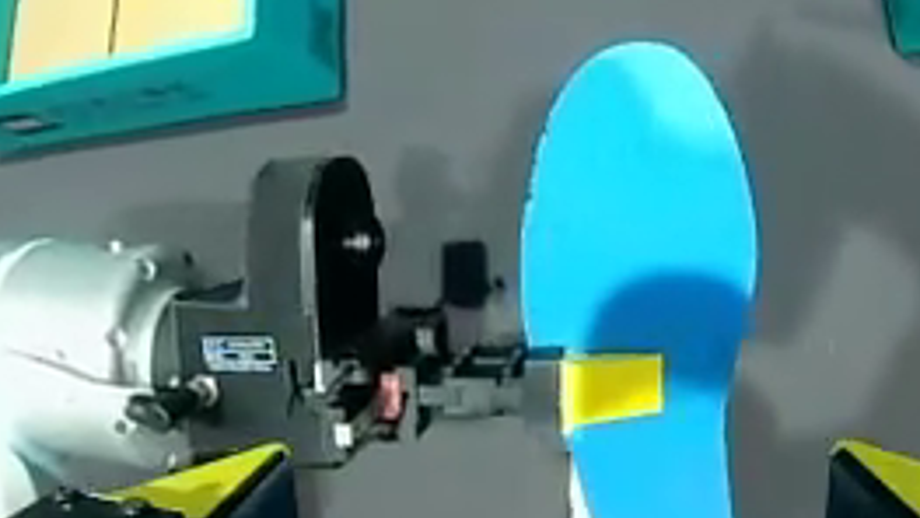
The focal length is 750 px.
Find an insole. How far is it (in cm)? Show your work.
Pixel: (641, 208)
Opposite edges: (533, 350), (739, 350)
Apparent size = 739 − 533 = 206 px
Actual size ≈ 7.6 cm
Distance = focal length × actual size ÷ apparent size = 750 × 7.6 ÷ 206 = 27.7 cm
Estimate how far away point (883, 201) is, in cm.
47.1
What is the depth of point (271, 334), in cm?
24.1
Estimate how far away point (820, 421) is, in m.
0.458
